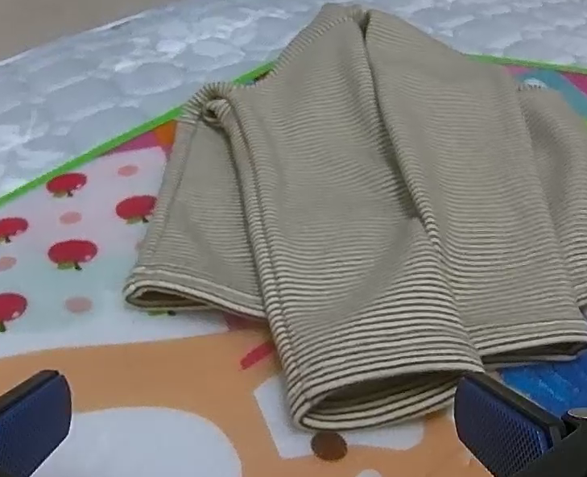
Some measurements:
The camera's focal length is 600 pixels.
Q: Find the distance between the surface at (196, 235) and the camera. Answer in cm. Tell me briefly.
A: Estimated at 35.2 centimeters.
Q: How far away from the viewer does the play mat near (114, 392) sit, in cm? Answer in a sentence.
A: It's about 26.7 centimeters away.
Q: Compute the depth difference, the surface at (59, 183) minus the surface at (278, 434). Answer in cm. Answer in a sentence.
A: It's 15.6 centimeters farther away.
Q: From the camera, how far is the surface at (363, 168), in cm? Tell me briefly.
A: Estimated at 38.2 centimeters.
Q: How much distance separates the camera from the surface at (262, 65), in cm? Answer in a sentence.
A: It's about 56.7 centimeters away.
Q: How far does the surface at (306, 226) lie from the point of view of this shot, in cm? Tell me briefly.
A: Somewhere near 34.5 centimeters.
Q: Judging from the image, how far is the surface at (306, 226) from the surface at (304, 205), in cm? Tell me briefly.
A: Just about 2.1 centimeters.
